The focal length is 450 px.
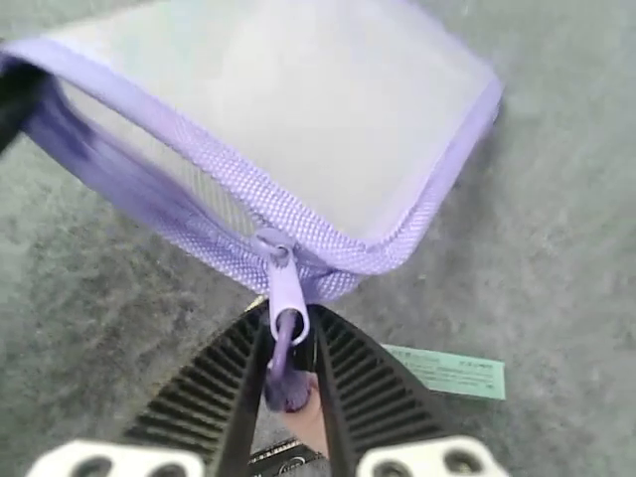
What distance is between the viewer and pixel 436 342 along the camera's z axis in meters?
0.205

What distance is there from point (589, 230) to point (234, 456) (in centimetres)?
22.5

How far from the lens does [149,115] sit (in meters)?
0.117

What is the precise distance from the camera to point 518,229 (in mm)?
235

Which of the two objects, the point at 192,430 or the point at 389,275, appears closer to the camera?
the point at 192,430

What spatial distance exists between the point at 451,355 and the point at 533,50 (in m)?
0.215

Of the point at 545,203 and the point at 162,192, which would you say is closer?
the point at 162,192

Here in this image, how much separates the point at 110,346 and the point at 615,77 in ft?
1.087

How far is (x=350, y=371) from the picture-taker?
0.333ft

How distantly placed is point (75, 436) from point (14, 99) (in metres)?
0.126

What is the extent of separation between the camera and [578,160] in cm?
25.8

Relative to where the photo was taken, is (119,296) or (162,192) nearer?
(162,192)

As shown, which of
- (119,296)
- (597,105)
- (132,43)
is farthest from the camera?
(597,105)

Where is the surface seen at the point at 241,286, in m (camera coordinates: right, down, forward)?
(-0.039, 0.022, 0.205)

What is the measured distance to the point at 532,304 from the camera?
8.60 inches

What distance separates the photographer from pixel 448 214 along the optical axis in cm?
23.4

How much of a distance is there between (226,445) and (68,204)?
0.576 feet

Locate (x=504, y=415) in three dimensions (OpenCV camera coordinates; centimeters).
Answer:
(7.7, 7.7, 19.5)

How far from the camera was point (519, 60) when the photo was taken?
286 mm

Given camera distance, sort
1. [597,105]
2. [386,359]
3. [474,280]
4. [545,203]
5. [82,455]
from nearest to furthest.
[82,455], [386,359], [474,280], [545,203], [597,105]

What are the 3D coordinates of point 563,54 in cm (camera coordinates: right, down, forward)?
(15.4, -12.1, 29.3)

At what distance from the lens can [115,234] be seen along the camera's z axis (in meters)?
0.209

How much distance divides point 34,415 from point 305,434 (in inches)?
4.74
